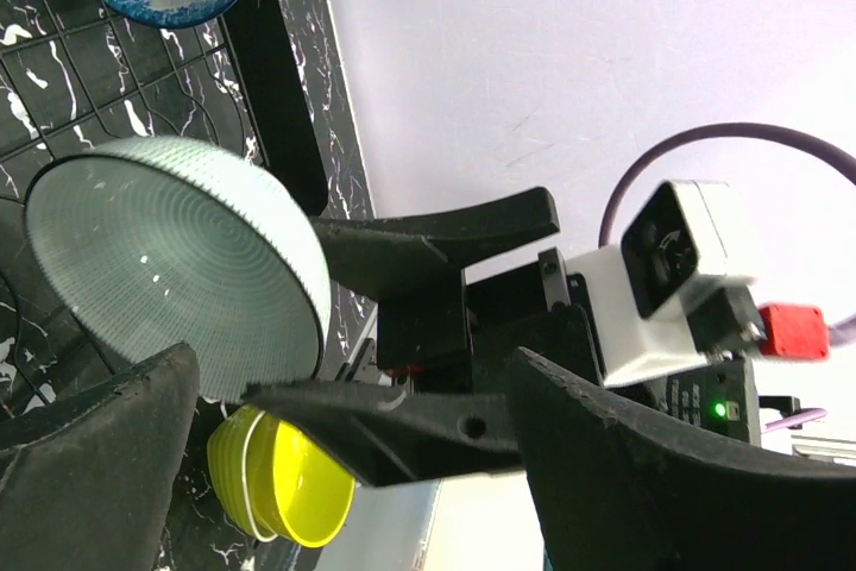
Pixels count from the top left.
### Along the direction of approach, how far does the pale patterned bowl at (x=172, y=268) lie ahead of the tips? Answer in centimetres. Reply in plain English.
It's 4.8 centimeters.

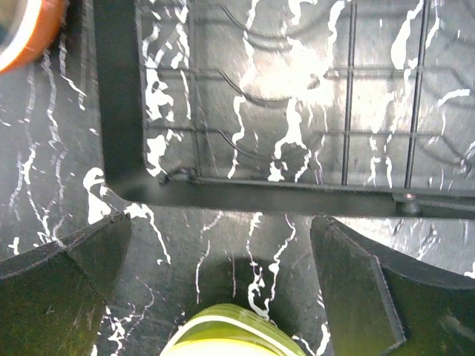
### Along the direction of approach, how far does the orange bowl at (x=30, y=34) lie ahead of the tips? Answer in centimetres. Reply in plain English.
It's 9.1 centimeters.

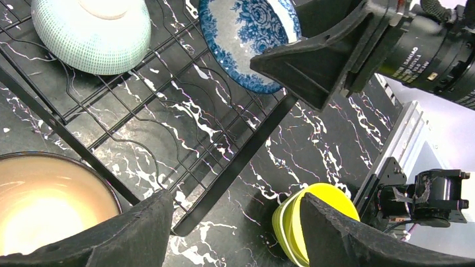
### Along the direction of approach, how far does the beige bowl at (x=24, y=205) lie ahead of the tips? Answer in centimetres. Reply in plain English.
It's 3.8 centimeters.

